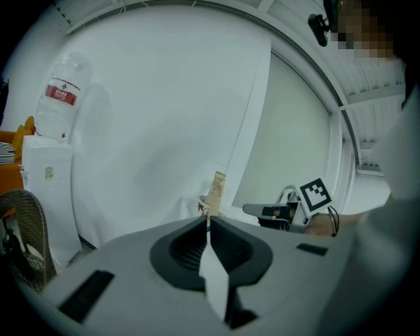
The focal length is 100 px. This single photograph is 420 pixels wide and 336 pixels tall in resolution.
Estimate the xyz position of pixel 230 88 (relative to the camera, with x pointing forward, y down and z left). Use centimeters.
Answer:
(43.7, -42.4, -11.1)

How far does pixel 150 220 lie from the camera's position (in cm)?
42.1

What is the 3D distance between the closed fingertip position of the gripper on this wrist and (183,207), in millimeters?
321

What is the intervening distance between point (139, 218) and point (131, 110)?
536 mm

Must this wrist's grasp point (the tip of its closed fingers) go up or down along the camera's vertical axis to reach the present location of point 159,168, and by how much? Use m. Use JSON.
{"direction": "up", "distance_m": 0.051}

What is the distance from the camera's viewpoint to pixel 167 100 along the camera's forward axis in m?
0.39

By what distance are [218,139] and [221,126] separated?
70 mm

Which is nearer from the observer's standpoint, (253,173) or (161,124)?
(161,124)

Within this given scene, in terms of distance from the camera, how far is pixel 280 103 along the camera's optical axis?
68.4 cm

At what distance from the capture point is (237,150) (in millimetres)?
473

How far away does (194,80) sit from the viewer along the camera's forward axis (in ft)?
1.32

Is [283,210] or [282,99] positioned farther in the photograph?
[282,99]

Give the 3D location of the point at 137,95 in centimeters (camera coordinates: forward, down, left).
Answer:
(35.9, -36.5, 36.3)

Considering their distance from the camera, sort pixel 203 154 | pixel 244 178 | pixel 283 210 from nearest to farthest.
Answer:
pixel 283 210 < pixel 203 154 < pixel 244 178

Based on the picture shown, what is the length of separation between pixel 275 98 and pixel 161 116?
36.14 inches

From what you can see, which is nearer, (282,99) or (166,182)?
(166,182)

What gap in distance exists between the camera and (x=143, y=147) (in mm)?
395

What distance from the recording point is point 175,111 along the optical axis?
40.6 centimetres

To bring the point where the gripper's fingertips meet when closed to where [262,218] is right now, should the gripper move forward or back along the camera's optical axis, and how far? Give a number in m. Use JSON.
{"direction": "forward", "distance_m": 0.081}

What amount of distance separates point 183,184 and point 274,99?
0.99m

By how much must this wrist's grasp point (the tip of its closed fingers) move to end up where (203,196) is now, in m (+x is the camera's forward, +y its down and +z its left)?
(0.277, 0.062, 0.035)

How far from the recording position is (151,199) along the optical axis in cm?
41.8

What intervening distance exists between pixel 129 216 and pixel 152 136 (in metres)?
0.42

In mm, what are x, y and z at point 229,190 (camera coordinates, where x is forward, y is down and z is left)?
(485, 115, -98)

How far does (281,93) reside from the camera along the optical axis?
2.236 ft

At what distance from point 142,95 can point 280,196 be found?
0.90 metres

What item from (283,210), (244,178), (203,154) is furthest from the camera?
(244,178)
